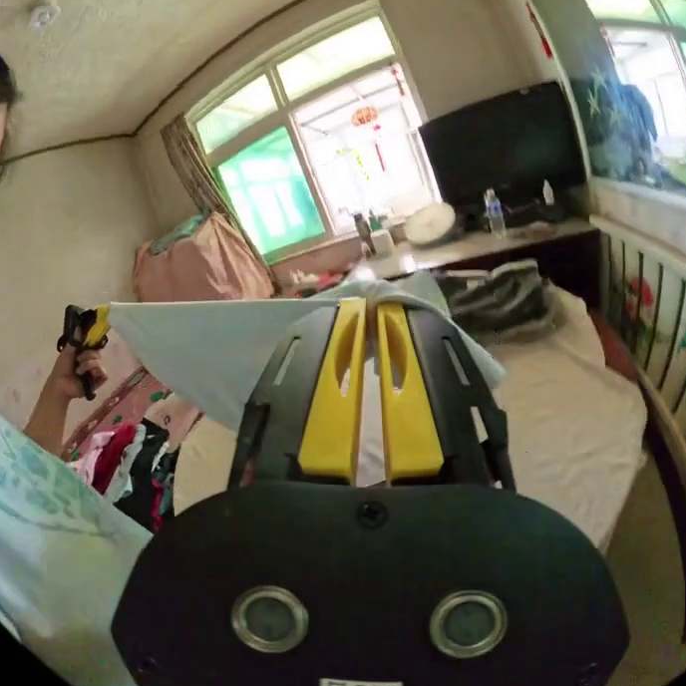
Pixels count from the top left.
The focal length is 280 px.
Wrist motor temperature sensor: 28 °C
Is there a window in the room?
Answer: Yes, there is a window in the room.
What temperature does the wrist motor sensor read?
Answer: 28 °C
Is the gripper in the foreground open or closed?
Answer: Closed, or nearly so
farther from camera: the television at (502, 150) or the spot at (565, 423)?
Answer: the television
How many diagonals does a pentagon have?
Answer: Five
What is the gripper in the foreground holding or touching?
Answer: A pale blue cloth
